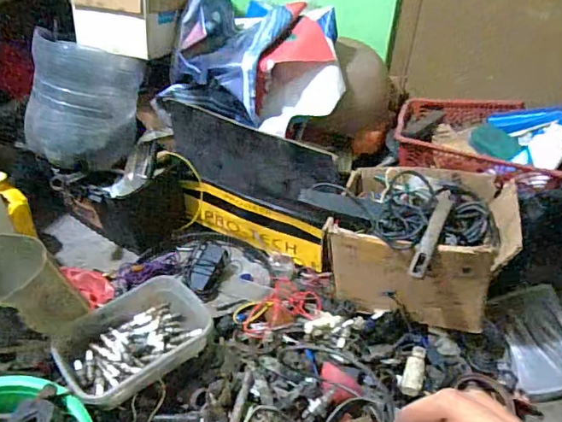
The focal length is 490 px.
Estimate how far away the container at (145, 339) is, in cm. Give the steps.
Edges: (67, 386), (202, 301)
Physical size ≈ 27.8 cm
Apparent size = √((202 − 67)² + (386 − 301)²) = 160 px
Depth = focal length × physical size ÷ apparent size = 490 × 27.8 ÷ 160 = 85.1 cm
